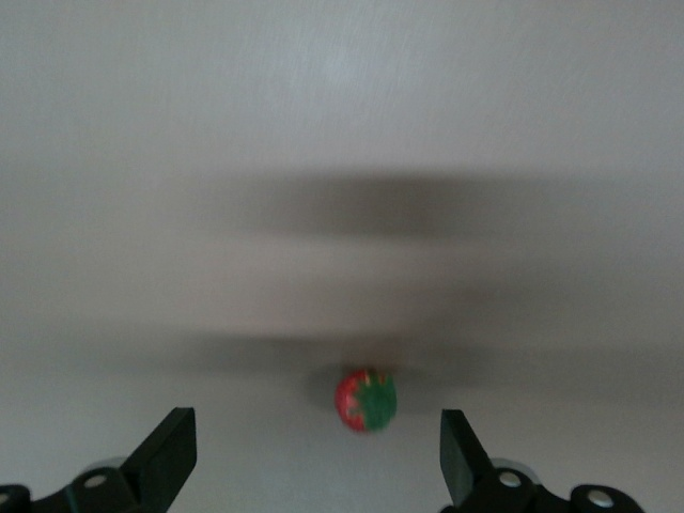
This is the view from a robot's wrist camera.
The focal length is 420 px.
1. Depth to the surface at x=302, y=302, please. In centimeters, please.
21.4 centimeters
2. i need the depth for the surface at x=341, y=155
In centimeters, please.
19.0 centimeters
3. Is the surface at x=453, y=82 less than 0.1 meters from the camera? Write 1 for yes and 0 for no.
0
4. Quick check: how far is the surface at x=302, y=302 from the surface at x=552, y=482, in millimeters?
178 millimeters
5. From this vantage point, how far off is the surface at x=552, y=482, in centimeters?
23.7 centimeters
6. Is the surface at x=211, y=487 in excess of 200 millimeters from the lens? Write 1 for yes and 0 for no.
1
